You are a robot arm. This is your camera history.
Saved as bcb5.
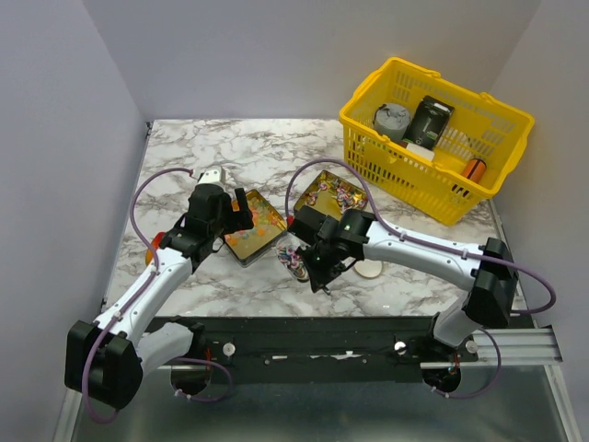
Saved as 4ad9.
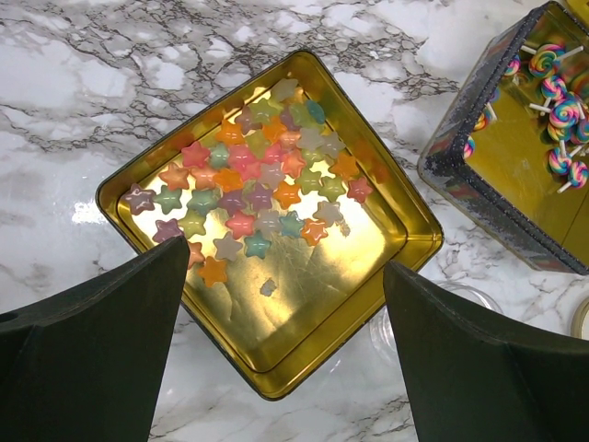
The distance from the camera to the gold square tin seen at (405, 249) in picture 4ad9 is 12 inches.
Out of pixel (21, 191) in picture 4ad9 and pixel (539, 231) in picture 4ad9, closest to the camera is pixel (21, 191) in picture 4ad9.
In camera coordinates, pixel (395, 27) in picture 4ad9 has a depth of 13 inches.
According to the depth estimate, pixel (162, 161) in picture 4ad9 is 10 inches from the camera.
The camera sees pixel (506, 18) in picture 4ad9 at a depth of 14 inches.
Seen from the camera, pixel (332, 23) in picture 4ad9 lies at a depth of 12 inches.
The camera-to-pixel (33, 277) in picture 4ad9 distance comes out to 10 inches.
